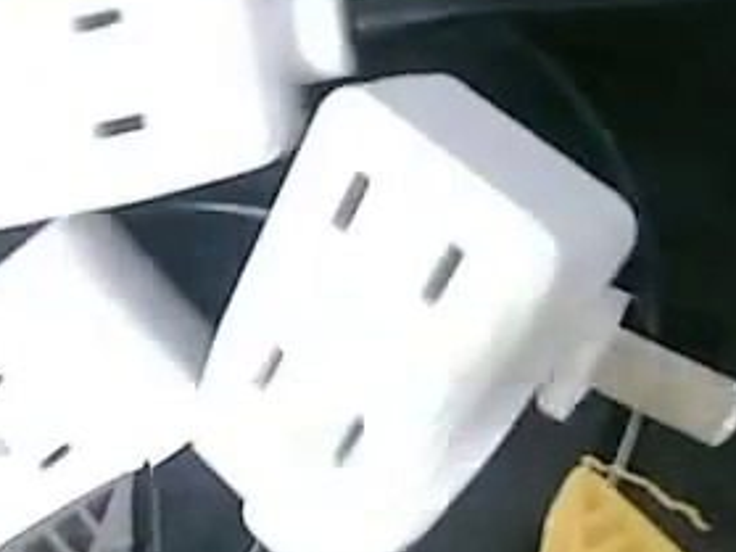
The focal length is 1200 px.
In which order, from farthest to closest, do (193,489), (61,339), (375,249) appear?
(193,489) > (61,339) > (375,249)

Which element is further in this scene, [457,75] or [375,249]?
[457,75]

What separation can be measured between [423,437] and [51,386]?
5.1 cm

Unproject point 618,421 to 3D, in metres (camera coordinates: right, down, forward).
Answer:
(0.032, 0.019, 0.158)

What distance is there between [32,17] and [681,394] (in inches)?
3.35

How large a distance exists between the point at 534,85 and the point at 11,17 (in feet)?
0.207

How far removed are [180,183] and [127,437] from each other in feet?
0.109

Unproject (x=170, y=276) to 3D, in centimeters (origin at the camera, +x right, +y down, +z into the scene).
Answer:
(-2.7, 0.0, 16.0)

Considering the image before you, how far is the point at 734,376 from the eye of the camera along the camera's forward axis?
156 mm

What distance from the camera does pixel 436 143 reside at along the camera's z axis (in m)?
0.118

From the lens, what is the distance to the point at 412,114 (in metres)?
0.121

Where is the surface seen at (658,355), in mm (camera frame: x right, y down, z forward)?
(32, 9, 141)

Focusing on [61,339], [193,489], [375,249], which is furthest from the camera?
[193,489]

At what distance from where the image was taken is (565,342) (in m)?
0.130

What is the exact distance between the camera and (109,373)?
14.5 centimetres

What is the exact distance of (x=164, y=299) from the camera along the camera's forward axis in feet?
0.502

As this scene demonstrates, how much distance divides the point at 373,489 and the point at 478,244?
0.029 metres

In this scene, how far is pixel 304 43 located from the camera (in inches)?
5.43

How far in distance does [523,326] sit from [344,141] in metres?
0.026

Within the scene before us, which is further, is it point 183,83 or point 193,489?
point 193,489

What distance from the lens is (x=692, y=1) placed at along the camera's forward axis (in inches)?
5.81

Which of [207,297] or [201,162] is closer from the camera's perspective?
[201,162]

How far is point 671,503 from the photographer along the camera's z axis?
0.160 m
